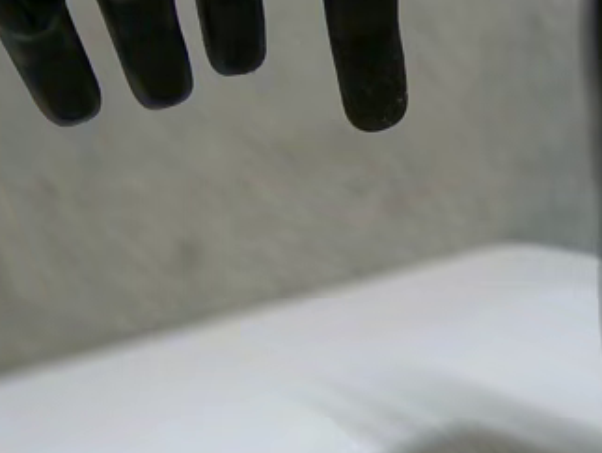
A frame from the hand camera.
Query: quick q: pixel 453,133 farther from cam than pixel 362,401? Write 1 for yes and 0 for no.
Result: 1
Query: I need to know: is pixel 51,317 over 400 mm from the camera? Write 1 for yes and 0 for no.
Result: 1
Query: From pixel 12,176, how far is pixel 362,401? [millimetres]
Result: 336 mm.
Query: which is nearer, pixel 351,321 or pixel 567,241
Result: Pixel 351,321.
Query: camera to pixel 12,176 distance pls
[millimetres]
Result: 611 mm.
Query: From this vantage point, how far off is pixel 2,325? [millimetres]
Result: 620 mm.
Query: Work out how far pixel 2,325 is from pixel 567,241. [millimetres]
Result: 727 mm.
Query: Distance between pixel 453,133 and pixel 51,317 please
[millimetres]
Result: 488 mm.
